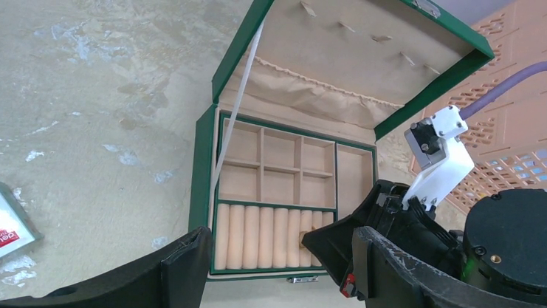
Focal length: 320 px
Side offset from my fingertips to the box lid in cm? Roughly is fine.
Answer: right 6
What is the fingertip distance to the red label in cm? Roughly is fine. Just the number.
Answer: 23
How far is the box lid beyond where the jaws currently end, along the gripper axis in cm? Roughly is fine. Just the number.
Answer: 22
